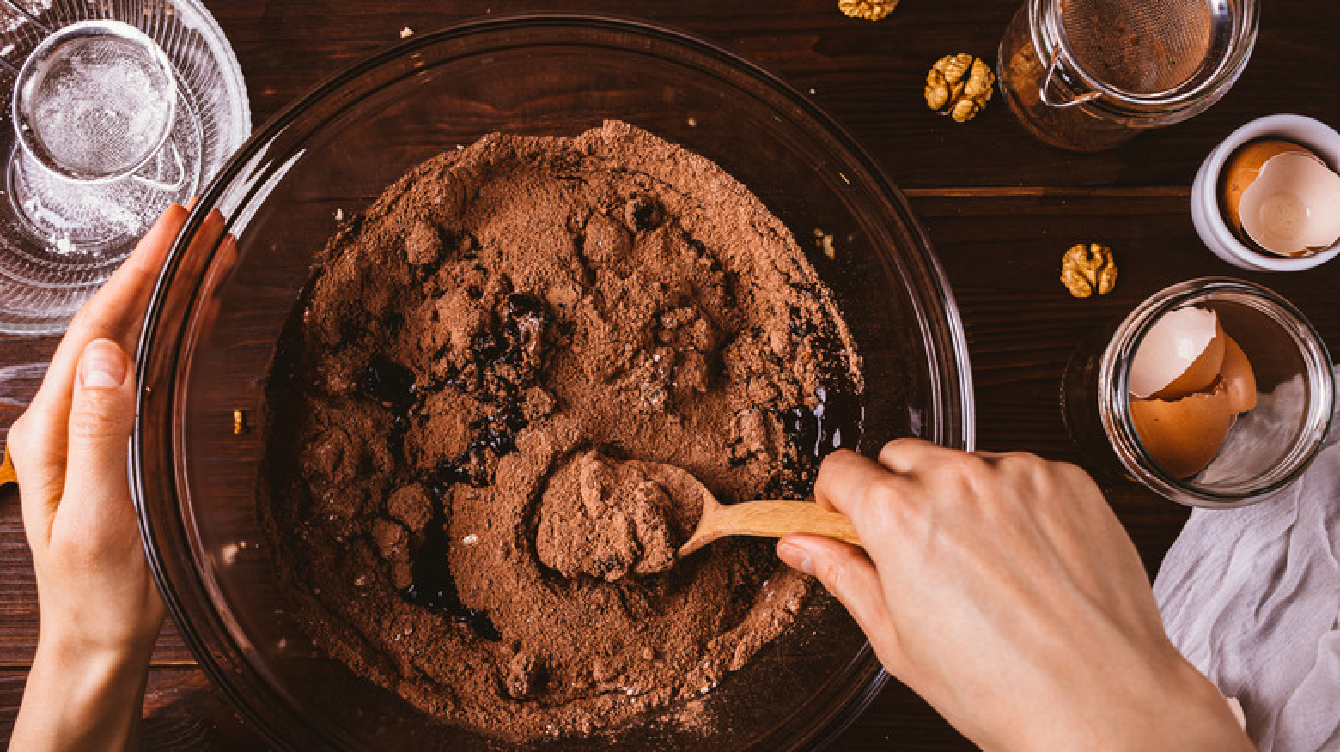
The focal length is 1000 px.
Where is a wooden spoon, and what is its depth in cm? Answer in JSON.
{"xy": [749, 514], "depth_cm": 35.4}
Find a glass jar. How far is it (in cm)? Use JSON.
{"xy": [1251, 436], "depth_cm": 40.6}
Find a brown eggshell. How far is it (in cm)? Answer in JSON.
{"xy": [1184, 430], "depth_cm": 38.7}
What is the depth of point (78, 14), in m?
0.432
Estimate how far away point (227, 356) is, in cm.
37.9
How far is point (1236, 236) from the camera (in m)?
0.407
